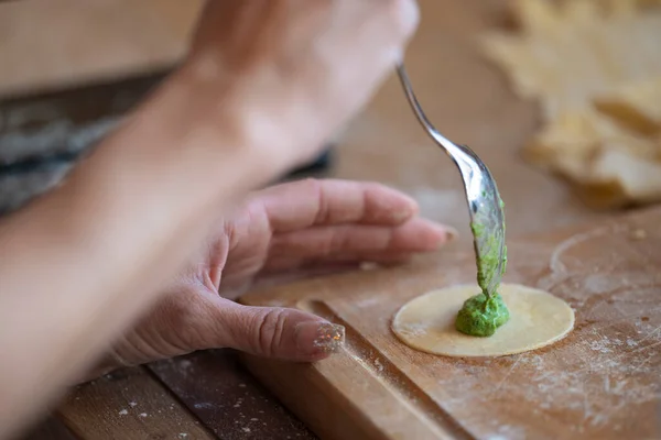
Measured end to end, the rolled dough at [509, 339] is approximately 3 in.
